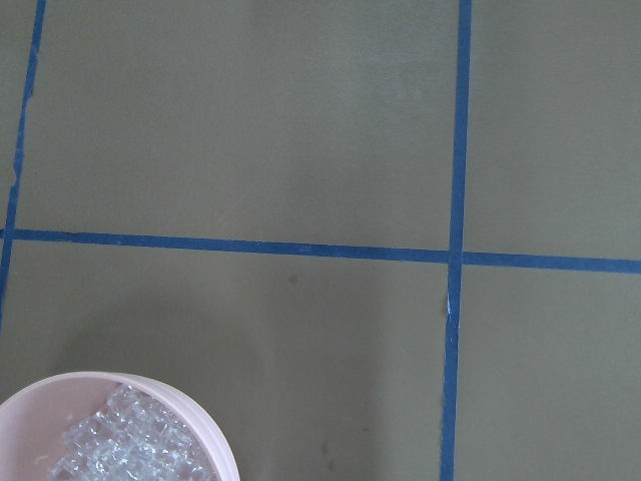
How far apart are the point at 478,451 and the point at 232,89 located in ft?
1.187

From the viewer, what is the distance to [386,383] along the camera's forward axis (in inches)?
14.51

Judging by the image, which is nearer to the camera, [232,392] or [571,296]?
[571,296]

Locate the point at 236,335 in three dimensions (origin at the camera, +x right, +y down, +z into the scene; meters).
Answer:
(-0.072, 0.081, 0.391)

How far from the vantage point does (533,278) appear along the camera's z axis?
0.360m

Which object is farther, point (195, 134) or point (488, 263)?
point (195, 134)

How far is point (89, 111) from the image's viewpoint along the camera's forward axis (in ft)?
1.423

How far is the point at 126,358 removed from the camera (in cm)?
40.3

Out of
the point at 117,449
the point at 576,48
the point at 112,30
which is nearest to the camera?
the point at 117,449

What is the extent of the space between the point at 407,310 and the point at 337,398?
0.091m

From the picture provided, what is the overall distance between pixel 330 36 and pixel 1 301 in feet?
1.262

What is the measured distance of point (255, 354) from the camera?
386 millimetres

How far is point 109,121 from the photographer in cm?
42.9

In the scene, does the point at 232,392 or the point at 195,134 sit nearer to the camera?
the point at 232,392

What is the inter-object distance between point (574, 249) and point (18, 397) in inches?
16.28

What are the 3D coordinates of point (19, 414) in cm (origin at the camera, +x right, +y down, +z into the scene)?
(-21.2, 12.3, 32.3)

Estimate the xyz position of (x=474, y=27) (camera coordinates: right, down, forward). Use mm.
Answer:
(128, -177, 387)

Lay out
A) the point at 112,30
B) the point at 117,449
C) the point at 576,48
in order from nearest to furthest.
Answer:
1. the point at 117,449
2. the point at 576,48
3. the point at 112,30

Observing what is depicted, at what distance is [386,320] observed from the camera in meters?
0.374

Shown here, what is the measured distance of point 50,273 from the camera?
16.65 inches

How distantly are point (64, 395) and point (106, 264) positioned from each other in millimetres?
122

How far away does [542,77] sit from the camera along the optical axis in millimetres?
375

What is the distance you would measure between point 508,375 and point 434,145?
19.0 cm
